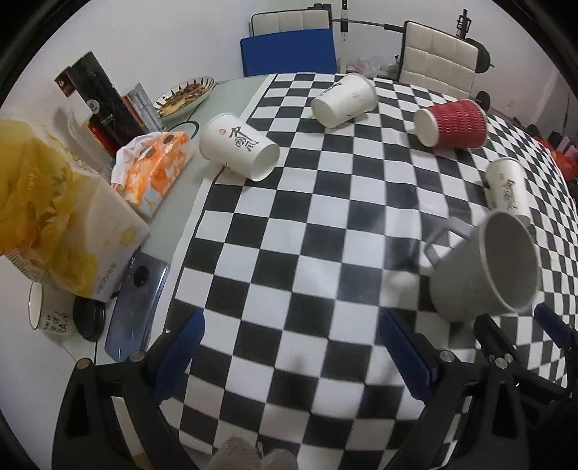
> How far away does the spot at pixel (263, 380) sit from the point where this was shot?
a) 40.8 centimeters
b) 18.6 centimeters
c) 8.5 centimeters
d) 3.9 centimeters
b) 18.6 centimeters
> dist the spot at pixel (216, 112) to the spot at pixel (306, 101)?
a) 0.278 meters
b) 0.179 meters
b) 0.179 meters
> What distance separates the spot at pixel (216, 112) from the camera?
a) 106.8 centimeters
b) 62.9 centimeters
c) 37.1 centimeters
c) 37.1 centimeters
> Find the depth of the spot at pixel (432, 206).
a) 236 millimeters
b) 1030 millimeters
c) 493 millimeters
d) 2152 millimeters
a) 236 millimeters
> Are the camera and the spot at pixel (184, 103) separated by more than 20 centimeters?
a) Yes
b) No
a) Yes
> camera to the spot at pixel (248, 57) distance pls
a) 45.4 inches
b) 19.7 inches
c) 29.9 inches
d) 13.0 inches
c) 29.9 inches
